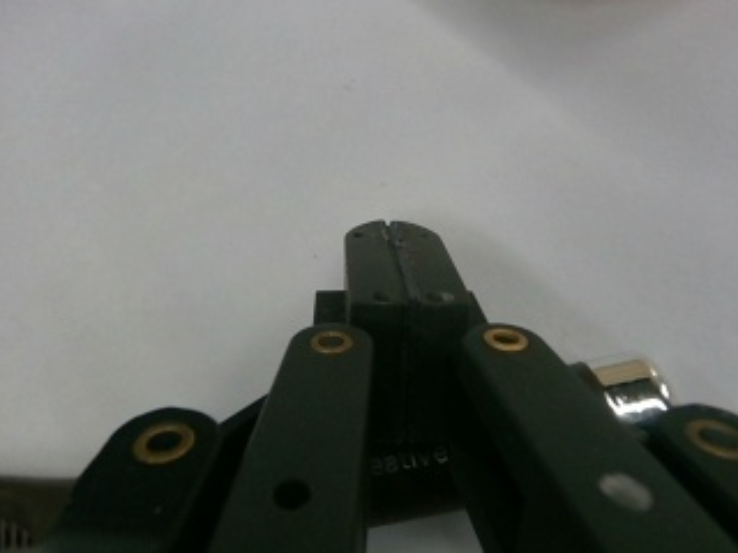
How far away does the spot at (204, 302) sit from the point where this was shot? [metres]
Around 0.120 m.
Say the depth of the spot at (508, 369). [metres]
I'd estimate 0.067 m.
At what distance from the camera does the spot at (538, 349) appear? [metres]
It's 0.072 m away.
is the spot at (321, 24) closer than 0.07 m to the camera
no
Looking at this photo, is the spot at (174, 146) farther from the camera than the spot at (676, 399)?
yes
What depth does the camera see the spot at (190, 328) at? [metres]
The camera is 0.118 m from the spot at (190, 328).
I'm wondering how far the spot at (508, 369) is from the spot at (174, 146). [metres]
I'd say 0.115 m.
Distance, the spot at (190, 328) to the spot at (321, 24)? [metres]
It's about 0.097 m.
